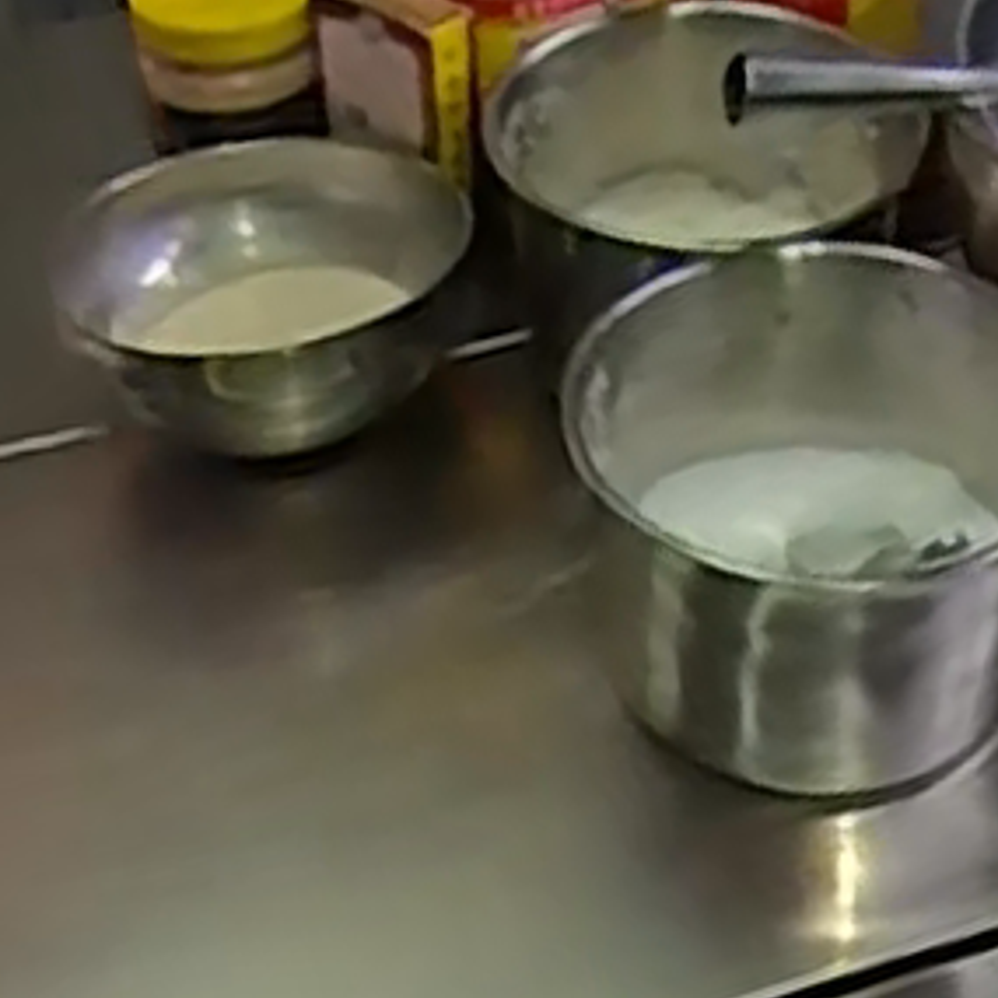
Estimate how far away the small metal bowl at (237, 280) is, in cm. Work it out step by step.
Edge pixels: (57, 239), (473, 239)
True size ≈ 14.7 cm
Apparent size = 473 - 57 = 416 px
Focal length ≈ 2150 px
Depth = focal length × true size / apparent size = 2150 × 14.7 / 416 = 76.0 cm
